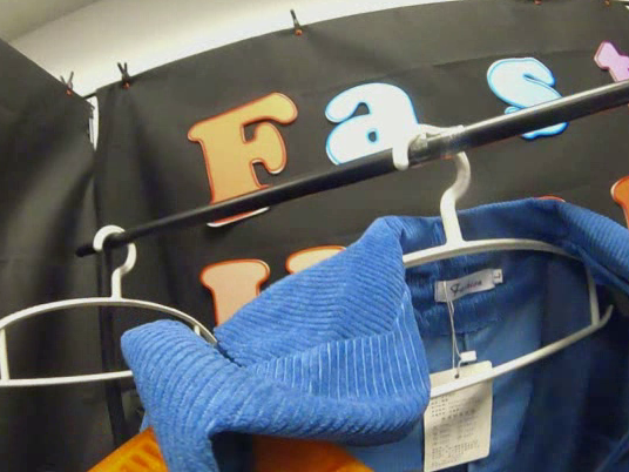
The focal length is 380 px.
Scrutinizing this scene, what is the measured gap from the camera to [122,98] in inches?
36.32

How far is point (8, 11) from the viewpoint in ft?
3.79

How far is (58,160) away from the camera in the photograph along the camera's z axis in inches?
29.39

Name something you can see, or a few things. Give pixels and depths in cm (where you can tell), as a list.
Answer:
- black rail [305,188]: 26.9 cm
- white hanger [457,245]
- bare hanger [68,341]
- blue corduroy jacket [327,352]

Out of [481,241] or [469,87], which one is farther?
[469,87]

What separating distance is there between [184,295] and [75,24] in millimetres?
1898

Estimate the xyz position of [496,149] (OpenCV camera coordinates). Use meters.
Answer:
(0.379, -0.184, 0.682)

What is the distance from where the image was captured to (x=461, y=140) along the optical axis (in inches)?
8.93

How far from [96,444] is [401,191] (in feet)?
2.88

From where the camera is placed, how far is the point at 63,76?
0.88 meters

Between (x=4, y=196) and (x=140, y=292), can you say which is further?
(x=140, y=292)

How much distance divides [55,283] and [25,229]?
14.9 cm

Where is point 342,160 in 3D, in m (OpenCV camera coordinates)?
(0.059, -0.171, 0.742)

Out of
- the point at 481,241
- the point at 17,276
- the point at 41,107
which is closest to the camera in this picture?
the point at 481,241

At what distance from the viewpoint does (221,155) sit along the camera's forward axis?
0.80 meters

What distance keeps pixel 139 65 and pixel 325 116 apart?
0.69 metres

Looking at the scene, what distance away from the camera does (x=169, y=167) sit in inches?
32.09

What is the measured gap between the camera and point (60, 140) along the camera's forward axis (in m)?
0.77
